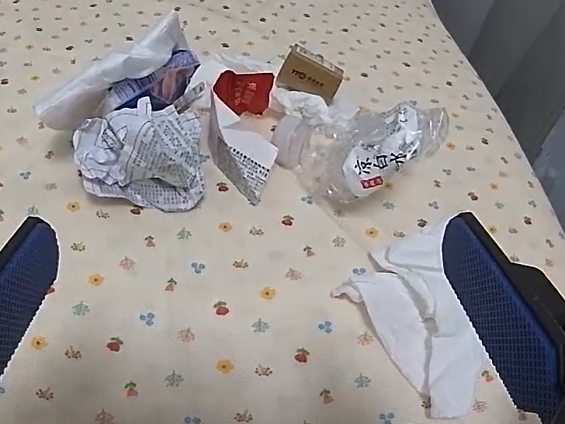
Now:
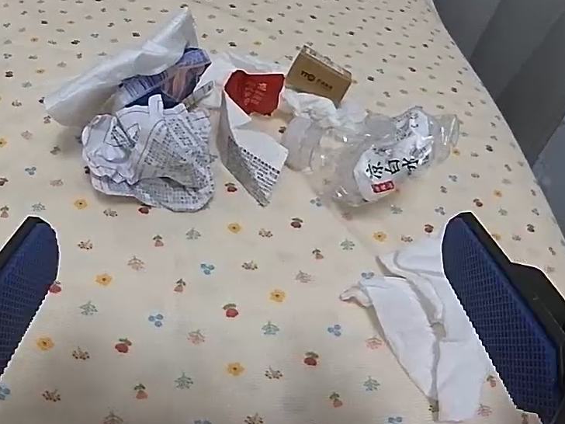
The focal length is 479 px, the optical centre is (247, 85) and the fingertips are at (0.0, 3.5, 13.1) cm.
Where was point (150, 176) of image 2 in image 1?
[140, 177]
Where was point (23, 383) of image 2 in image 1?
[18, 382]
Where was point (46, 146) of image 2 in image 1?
[40, 150]
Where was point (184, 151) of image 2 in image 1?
[173, 151]
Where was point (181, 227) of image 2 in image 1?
[172, 227]
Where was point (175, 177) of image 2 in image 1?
[165, 178]
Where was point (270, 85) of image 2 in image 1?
[260, 85]
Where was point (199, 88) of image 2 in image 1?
[190, 89]
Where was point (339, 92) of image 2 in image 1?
[331, 90]
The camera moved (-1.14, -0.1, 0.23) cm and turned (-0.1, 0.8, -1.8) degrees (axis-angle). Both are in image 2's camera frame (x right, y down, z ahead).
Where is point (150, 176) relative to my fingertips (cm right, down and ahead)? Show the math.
Same point in image 1: (140, 177)
Lens distortion: small
With the camera's turn undone = (140, 177) rotated by (0.1, -0.8, 1.8) degrees = (130, 173)
Disparity in x = 130 - 150 = -20 px
Pixels from centre = 130 - 247 = -117 px
Depth = (focal length * move right - pixels from centre * move ahead) / disparity = (479 * (-1.14) - (-117) * 0.23) / (-20) = (-546.06 - (-26.91)) / (-20) = -519.15 / (-20) = 26.0 cm
Right of the camera ~ -5.4 cm
Down from the camera ~ 5.0 cm
From the fingertips = (right, down, depth) - fingertips = (-5.4, 5.0, 26.0) - (0.0, 3.5, 13.1) = (-5.4, 1.5, 12.9) cm
Between the fingers? no
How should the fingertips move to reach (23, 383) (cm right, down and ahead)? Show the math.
Same point in image 1: (18, 382)
Lens distortion: too large to triangulate
Depth ~ 16.5 cm
Right of the camera ~ -10.0 cm
Down from the camera ~ 13.2 cm
From the fingertips = (right, down, depth) - fingertips = (-10.0, 13.2, 16.5) - (0.0, 3.5, 13.1) = (-10.0, 9.7, 3.4) cm
Between the fingers? no
